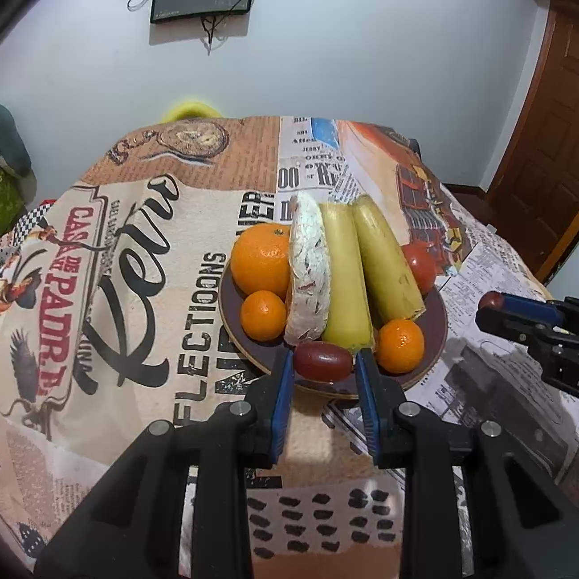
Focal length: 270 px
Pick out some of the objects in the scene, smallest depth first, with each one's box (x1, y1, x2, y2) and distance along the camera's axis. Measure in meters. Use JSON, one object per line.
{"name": "white bread baguette", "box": [284, 192, 331, 346], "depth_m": 0.155}
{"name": "orange fruit", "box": [376, 319, 424, 374], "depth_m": 0.170}
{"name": "orange fruit", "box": [240, 290, 286, 341], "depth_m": 0.173}
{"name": "orange fruit", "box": [230, 224, 290, 300], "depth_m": 0.188}
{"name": "brown plate", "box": [218, 263, 447, 399], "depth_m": 0.223}
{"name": "red tomato", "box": [401, 243, 436, 295], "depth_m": 0.228}
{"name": "yellow round object", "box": [161, 101, 221, 123], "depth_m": 0.858}

